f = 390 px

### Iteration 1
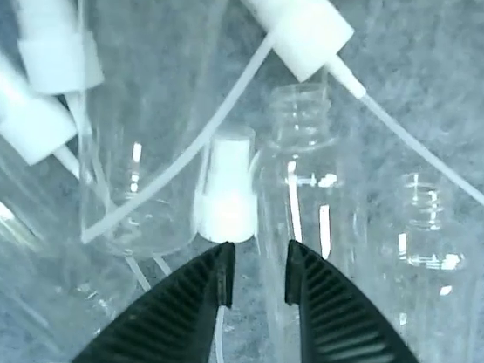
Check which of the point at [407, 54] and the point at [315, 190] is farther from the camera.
That's the point at [315, 190].
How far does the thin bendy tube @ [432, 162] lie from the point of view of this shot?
It's 0.154 m away.
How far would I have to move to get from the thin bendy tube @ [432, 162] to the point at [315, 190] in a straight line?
0.048 m or so.
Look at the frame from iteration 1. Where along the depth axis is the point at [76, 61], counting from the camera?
0.142 m, roughly.

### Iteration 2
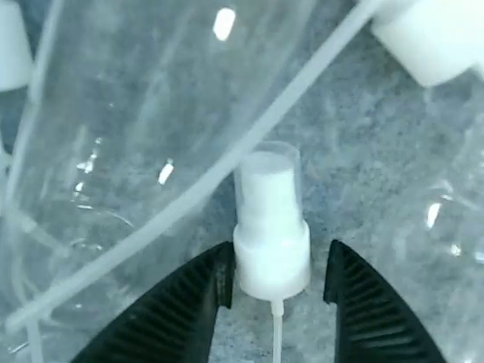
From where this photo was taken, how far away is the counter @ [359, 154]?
Roughly 0.111 m from the viewpoint.
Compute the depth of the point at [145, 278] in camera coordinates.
That's 0.142 m.
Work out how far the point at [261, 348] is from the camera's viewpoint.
I'd say 0.160 m.
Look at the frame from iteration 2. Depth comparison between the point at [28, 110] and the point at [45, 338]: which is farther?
The point at [45, 338] is deeper.
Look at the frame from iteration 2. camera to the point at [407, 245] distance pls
That's 0.127 m.
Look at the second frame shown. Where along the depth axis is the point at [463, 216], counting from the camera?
Roughly 0.119 m from the viewpoint.
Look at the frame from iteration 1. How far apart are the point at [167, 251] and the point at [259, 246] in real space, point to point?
approx 0.042 m
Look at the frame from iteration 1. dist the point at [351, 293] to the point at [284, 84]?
About 0.081 m.
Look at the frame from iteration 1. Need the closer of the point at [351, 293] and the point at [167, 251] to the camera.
That would be the point at [351, 293].
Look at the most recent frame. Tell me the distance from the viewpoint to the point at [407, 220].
Somewhere near 0.122 m.
